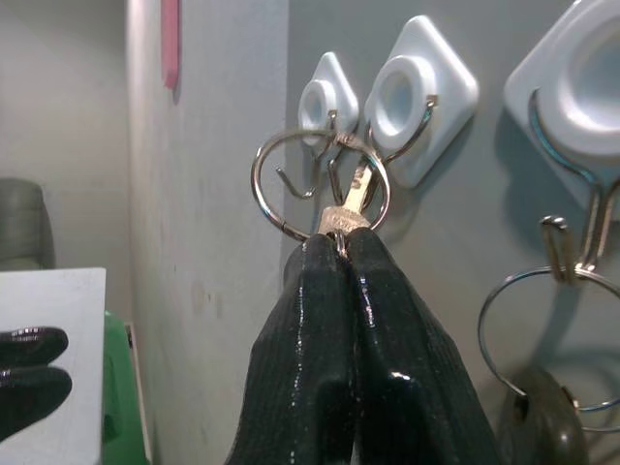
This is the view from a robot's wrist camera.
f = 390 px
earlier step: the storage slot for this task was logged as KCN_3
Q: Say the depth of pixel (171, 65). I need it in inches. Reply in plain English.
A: About 20.9 in from the camera.
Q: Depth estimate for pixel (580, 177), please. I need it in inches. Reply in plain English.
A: I'd estimate 3.3 in.
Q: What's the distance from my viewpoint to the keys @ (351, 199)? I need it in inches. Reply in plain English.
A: It's 5.4 in away.
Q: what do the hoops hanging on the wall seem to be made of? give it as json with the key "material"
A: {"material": "metal"}
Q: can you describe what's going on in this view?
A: a dark, shiny gripper is holding a key on a metal ring up near a grey wall with white stick-on hooks. another ring with a dark item on it hangs from the hook on the right. off to the left there's a white surface, something green under it and a grey padded-looking thing further back.
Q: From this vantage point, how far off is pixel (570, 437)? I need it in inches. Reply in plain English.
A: Depth: 3.2 in.
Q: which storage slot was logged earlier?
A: slot KCN_3
